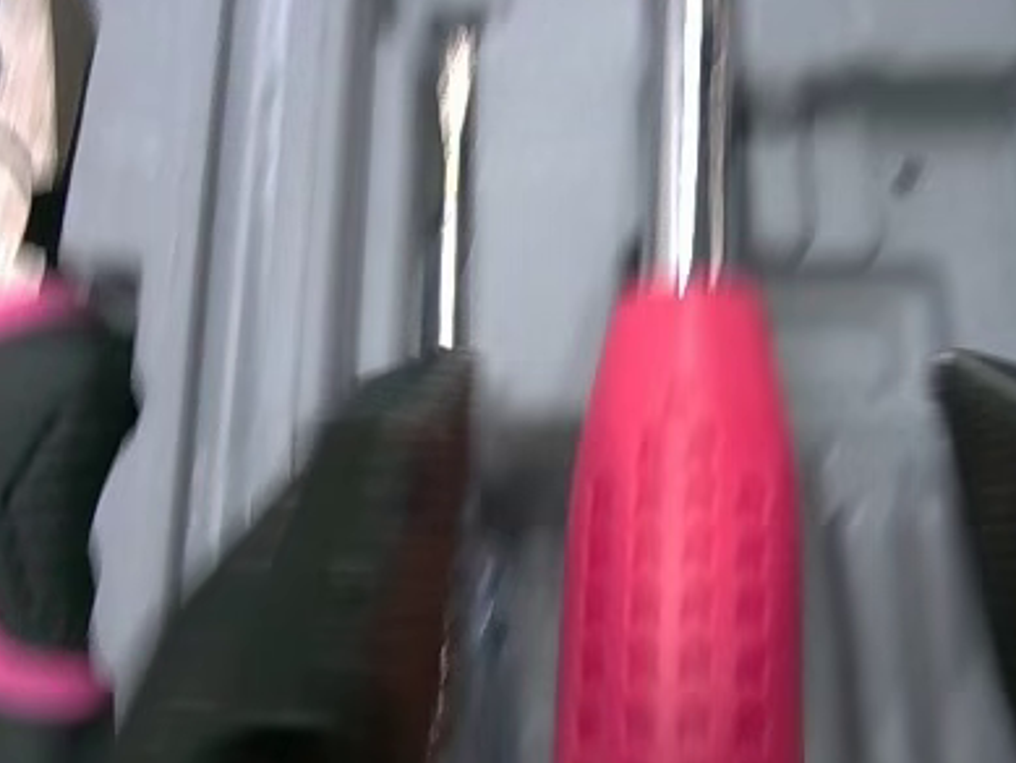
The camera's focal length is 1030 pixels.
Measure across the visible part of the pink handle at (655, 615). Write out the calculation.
Real size ~ 2.3 cm
Opposite edges: (565, 615), (797, 615)
Size in the image = 797 - 565 = 232 px
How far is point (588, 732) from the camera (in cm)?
9.6
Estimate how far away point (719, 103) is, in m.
0.12
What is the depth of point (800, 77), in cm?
11.9
